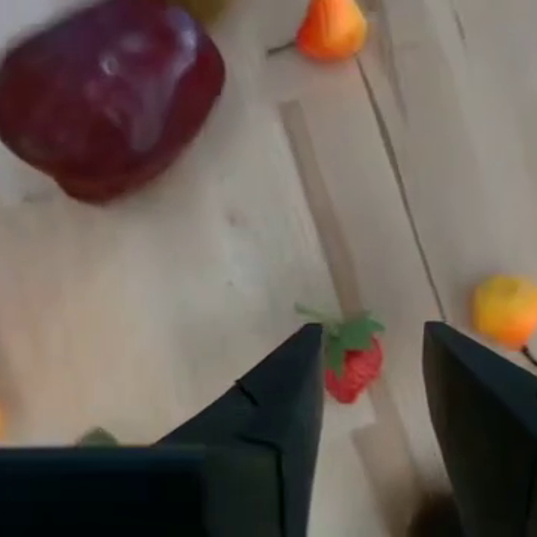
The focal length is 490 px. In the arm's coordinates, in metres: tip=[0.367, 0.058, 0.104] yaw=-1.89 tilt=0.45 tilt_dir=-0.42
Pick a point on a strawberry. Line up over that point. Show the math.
Strawberry: at (354, 363)
Where the gripper would land: (351, 330)
Error right in the image ≈ 0.000 m
Error up in the image ≈ -0.013 m
Image right, in the arm's axes = (cos(yaw), sin(yaw)) = (cos(-1.89), sin(-1.89)) = (-0.314, -0.949)
Image up, in the arm's axes = (-sin(yaw), cos(yaw)) = (0.949, -0.314)
Move = error right * image right + error up * image up = 0.000 * (-0.314, -0.949) + (-0.013) * (0.949, -0.314) = (-0.012, 0.004) m
Target = tip + move = (0.367, 0.058) + (-0.012, 0.004) = (0.355, 0.062) m
Distance to move = sqrt((-0.012)^2 + 0.004^2) = 0.013 m
Lined up before moving (within 0.02 m)? 0.013 < 0.02, so yes
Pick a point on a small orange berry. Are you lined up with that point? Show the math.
Small orange berry: at (507, 312)
Where the gripper would land: (351, 330)
Error right in the image ≈ 0.066 m
Error up in the image ≈ 0.007 m
Image right, in the arm's axes = (cos(yaw), sin(yaw)) = (cos(-1.89), sin(-1.89)) = (-0.314, -0.949)
Image up, in the arm's axes = (-sin(yaw), cos(yaw)) = (0.949, -0.314)
Move = error right * image right + error up * image up = 0.066 * (-0.314, -0.949) + 0.007 * (0.949, -0.314) = (-0.014, -0.065) m
Target = tip + move = (0.367, 0.058) + (-0.014, -0.065) = (0.353, -0.007) m
Distance to move = sqrt((-0.014)^2 + (-0.065)^2) = 0.066 m
Lined up (within 0.02 m)? 0.066 >= 0.02, so no
